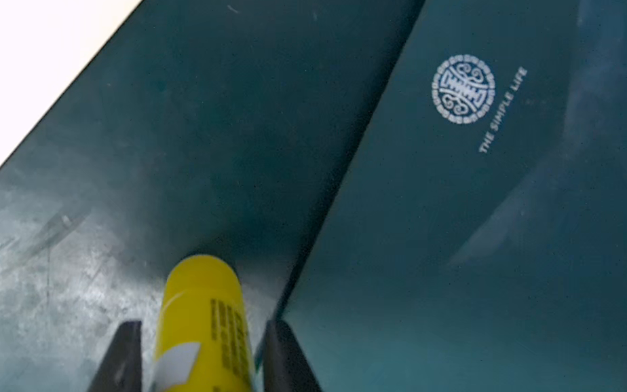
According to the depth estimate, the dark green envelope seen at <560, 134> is 18 cm from the camera.
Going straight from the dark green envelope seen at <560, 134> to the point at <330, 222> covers 8 cm.
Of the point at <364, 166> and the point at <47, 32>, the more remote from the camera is the point at <364, 166>.
